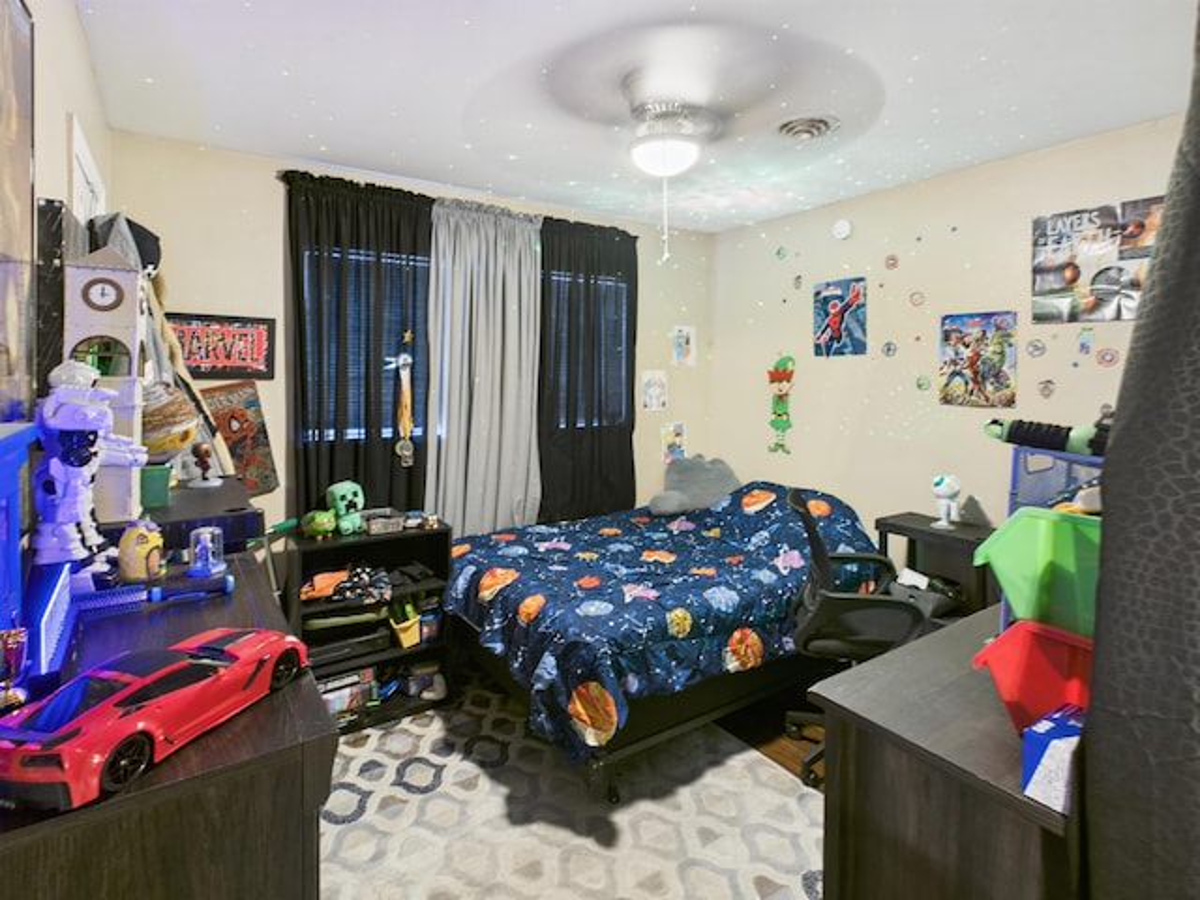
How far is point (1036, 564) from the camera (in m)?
0.985
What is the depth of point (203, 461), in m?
2.293
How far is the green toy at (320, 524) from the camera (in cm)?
293.2
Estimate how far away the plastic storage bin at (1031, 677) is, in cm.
100.8
